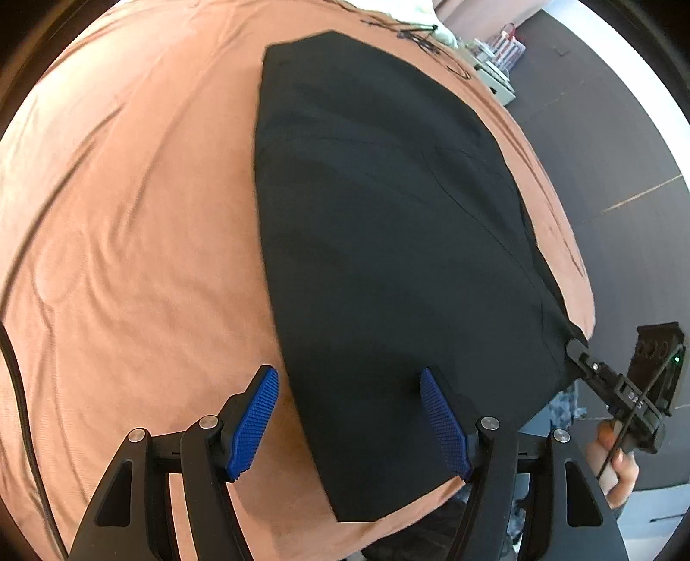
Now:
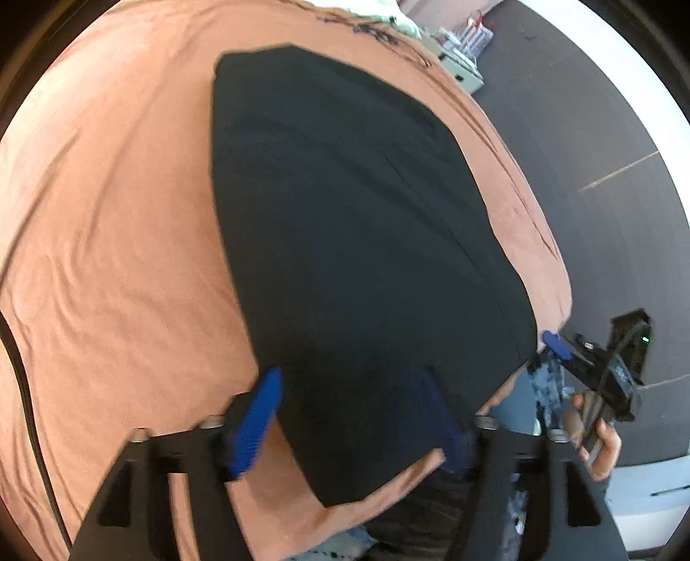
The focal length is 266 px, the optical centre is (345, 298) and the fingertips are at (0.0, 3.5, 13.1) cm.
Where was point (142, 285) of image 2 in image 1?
[196, 274]
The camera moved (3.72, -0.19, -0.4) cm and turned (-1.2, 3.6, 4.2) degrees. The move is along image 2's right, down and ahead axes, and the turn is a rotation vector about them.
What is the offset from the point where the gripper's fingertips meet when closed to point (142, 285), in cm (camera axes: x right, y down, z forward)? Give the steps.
In image 1: (196, 274)
Lens distortion: too large to triangulate
Estimated depth ≈ 14.2 cm
Right of the camera ≈ -13.8 cm
Down from the camera ≈ -0.9 cm
From the fingertips = (right, down, depth) − fingertips = (-13.8, -0.9, 14.2) − (0.0, 3.5, 13.1) = (-13.8, -4.4, 1.1) cm
Between the fingers? no
